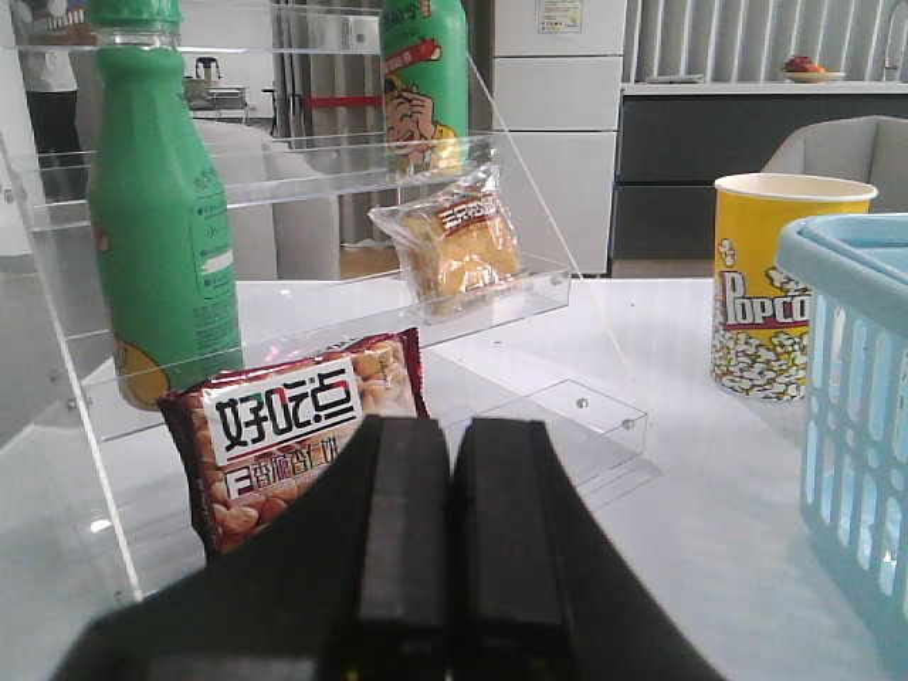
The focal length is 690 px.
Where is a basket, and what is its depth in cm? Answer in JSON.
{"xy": [849, 256], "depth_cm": 32.6}
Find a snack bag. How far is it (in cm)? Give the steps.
Location: (456, 240)
Edge pixels: (434, 195), (478, 304)
Span in pixels = sqrt((478 - 434)^2 + (304 - 195)^2) = 118 px
Physical span ≈ 8.6 cm
Depth = focal length * physical span / span in pixels = 690 * 8.6 / 118 = 50.3 cm
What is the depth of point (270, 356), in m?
0.378
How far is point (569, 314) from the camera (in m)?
0.808
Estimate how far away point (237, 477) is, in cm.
33.4
